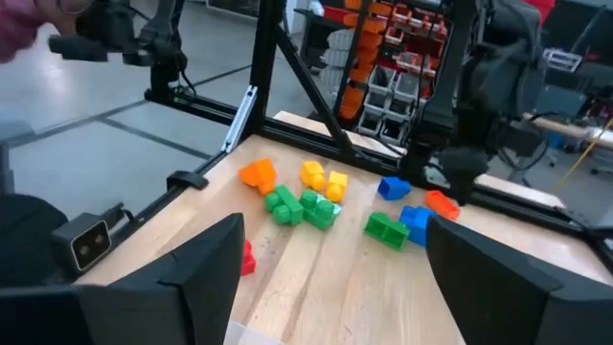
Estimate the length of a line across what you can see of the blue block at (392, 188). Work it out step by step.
Physical span ≈ 6.0 cm
Opposite edges: (378, 188), (410, 188)
Span in the image = 410 − 378 = 32 px
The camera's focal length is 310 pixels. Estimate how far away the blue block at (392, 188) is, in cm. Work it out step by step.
Distance from the camera = focal length × physical span / span in the image = 310 × 6.0 / 32 = 58.1 cm
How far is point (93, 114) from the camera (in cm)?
226.8
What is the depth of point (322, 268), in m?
0.409
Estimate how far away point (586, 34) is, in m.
3.833
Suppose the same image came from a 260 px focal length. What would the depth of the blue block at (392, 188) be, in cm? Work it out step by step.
Distance from the camera = focal length × physical span / span in the image = 260 × 6.0 / 32 = 48.8 cm
